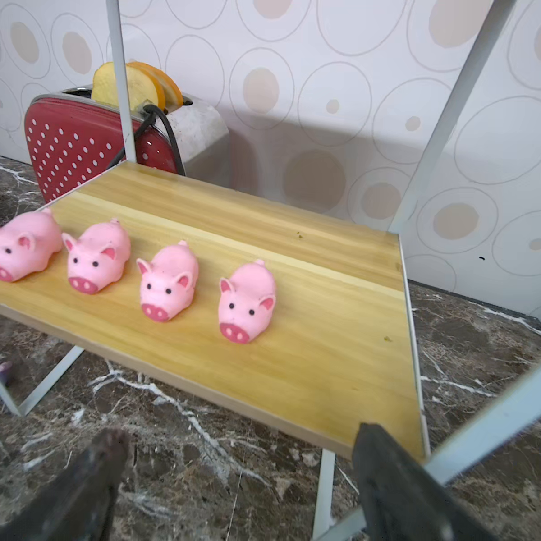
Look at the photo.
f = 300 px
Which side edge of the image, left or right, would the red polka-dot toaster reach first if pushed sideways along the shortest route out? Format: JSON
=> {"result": "left"}
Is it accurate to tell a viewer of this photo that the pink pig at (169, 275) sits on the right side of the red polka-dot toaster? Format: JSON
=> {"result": "yes"}
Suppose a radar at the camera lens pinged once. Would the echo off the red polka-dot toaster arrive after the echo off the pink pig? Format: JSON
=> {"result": "yes"}
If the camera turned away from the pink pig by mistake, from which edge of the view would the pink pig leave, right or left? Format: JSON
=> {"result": "left"}
